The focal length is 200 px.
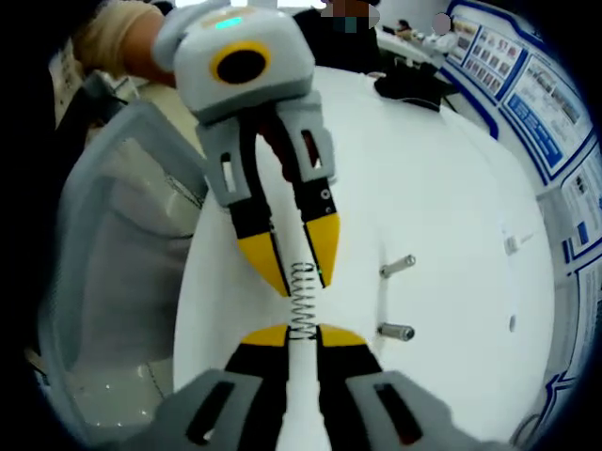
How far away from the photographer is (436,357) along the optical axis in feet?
0.601

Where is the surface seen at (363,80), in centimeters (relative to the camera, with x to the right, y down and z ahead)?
(17.3, -44.3, 43.4)

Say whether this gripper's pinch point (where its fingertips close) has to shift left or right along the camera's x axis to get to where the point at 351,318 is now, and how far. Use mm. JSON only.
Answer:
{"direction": "right", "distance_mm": 48}

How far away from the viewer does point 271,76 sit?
78mm

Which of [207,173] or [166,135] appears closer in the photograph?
[207,173]

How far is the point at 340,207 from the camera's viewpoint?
25.3 centimetres

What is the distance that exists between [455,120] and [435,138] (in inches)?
9.97

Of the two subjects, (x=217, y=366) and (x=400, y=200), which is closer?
(x=217, y=366)

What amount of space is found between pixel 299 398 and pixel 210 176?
23.2 centimetres

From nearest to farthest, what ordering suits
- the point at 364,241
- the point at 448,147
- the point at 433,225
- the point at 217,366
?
the point at 217,366, the point at 364,241, the point at 433,225, the point at 448,147

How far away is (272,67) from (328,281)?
0.128 meters

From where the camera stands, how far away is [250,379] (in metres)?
0.051

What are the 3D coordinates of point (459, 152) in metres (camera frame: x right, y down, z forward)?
(0.389, -0.199, 0.353)

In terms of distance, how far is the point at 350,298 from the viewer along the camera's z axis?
0.210 metres

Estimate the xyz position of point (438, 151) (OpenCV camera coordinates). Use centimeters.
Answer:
(29.5, -17.6, 33.5)

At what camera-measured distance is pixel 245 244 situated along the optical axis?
0.116 metres

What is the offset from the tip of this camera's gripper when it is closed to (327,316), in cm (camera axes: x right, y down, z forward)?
(2.2, 3.0, 7.5)

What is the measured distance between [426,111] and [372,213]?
444 millimetres

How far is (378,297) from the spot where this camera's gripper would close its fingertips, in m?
0.122

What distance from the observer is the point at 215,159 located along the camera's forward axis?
110 millimetres

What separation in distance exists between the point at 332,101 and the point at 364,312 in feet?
1.315

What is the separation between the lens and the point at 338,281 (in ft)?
0.711

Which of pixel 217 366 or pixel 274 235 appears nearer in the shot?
pixel 274 235

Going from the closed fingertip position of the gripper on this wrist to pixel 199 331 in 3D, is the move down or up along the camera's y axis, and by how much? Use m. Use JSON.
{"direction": "down", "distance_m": 0.050}

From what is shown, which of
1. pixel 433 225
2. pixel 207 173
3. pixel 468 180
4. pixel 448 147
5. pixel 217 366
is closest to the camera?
pixel 207 173

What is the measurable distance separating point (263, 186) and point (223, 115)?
0.154 m

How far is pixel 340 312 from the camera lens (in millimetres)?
204
